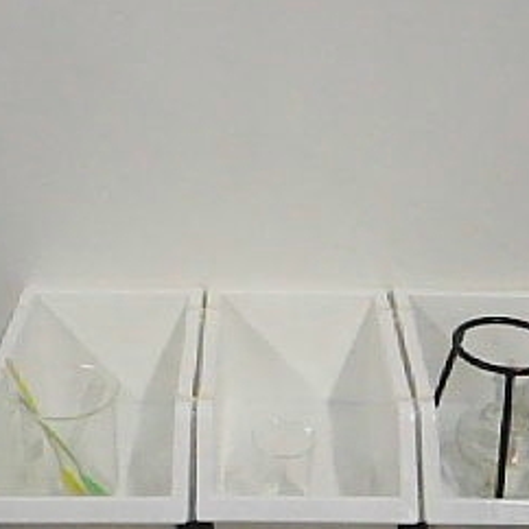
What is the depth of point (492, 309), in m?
0.91
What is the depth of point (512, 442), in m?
0.84
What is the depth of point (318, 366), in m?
0.94
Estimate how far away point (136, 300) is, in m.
0.92
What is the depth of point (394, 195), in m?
0.88
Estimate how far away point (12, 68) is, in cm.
84.0
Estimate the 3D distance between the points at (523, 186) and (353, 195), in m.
0.14
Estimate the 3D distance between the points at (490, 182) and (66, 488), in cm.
41.9
